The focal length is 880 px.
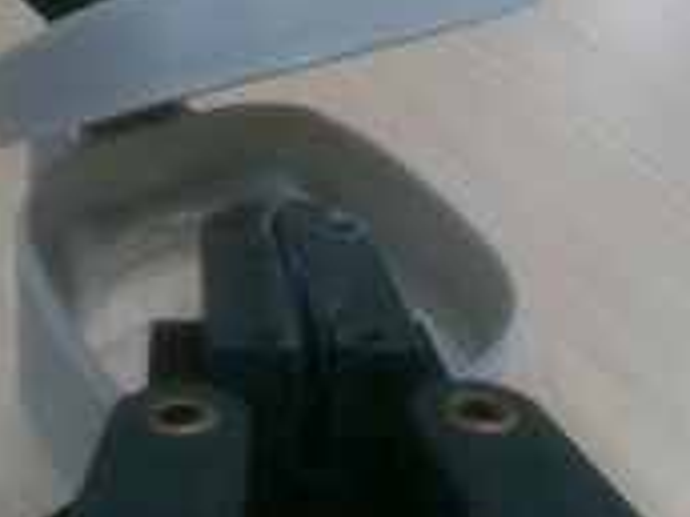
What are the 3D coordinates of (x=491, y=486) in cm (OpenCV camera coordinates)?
(1.0, 1.6, 6.5)

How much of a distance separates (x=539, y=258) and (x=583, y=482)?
255 mm

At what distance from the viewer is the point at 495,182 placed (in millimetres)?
344

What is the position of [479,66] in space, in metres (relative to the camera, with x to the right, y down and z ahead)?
(0.059, -0.087, 0.404)

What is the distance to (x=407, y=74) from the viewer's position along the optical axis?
1.274ft

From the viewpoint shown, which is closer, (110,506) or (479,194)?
(110,506)

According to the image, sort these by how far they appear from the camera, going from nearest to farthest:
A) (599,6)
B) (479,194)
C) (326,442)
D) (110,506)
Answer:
(110,506) → (326,442) → (479,194) → (599,6)

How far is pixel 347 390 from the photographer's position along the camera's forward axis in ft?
0.259

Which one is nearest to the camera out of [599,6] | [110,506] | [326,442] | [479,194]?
[110,506]

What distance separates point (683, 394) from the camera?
285 millimetres

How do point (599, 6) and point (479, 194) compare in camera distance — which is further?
point (599, 6)

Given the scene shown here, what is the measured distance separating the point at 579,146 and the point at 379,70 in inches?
3.47

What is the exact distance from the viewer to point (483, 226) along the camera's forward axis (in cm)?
32.3

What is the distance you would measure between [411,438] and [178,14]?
0.287ft

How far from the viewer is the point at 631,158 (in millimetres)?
374

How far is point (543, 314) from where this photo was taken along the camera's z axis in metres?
0.297

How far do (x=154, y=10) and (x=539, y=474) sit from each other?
9.6 cm

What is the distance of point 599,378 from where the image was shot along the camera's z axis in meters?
0.282

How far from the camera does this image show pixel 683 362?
0.295m

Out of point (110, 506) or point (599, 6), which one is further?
point (599, 6)

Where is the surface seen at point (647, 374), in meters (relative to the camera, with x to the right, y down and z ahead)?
(0.091, 0.035, 0.288)

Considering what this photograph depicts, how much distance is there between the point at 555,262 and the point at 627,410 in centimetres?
6.1

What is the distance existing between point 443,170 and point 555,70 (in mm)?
106
